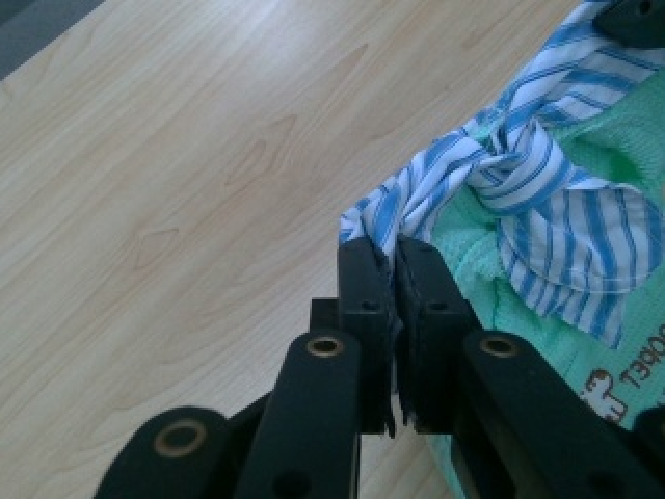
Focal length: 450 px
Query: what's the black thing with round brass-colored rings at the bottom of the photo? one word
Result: gripper
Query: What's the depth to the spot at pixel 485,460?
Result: 6.6 cm
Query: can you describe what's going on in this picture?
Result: a black gripper is pinching one end of a blue and white striped fabric strip that's knotted. under it is a mint green cloth with some brown lettering and a small cartoon figure. it's all on a light wood-grain surface, and part of another black object shows in the top right corner.
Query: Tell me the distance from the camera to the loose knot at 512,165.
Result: 9.9 cm
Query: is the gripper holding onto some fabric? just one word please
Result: yes
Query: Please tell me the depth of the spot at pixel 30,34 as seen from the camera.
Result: 105.8 cm
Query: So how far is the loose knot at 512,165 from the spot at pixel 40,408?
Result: 24.4 cm
